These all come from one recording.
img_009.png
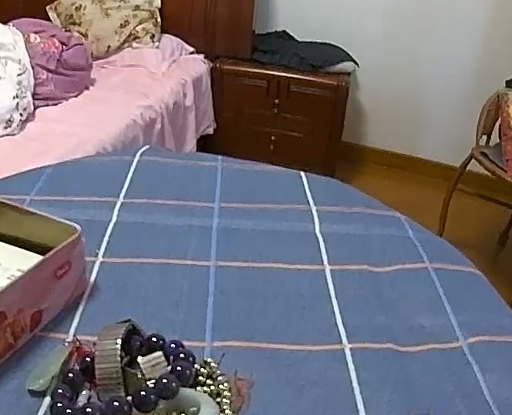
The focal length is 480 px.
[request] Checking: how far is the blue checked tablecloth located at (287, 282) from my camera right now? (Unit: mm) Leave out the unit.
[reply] 355
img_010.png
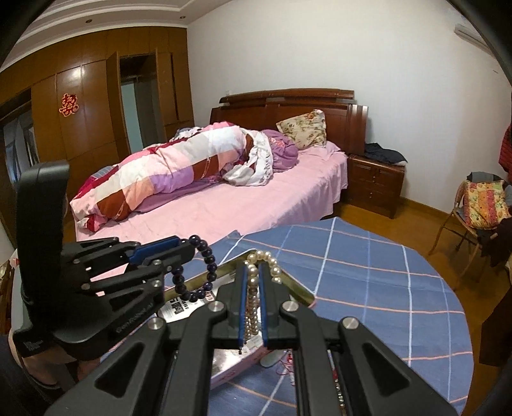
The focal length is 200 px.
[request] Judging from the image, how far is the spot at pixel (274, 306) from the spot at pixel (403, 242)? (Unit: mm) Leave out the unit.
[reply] 1593
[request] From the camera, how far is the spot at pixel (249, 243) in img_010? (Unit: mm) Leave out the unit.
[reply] 410
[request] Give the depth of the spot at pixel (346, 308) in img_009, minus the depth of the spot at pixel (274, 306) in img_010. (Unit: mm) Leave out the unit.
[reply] 256
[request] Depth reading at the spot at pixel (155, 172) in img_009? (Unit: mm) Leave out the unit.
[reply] 486
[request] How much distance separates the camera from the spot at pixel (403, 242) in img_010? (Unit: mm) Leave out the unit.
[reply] 1154
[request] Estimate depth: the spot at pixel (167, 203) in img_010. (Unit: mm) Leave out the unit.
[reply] 937
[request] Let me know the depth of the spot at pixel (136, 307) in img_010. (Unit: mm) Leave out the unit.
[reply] 94
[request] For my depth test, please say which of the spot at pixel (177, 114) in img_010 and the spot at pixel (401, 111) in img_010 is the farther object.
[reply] spot at pixel (177, 114) in img_010
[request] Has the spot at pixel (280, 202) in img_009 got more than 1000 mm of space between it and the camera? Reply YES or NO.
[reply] NO
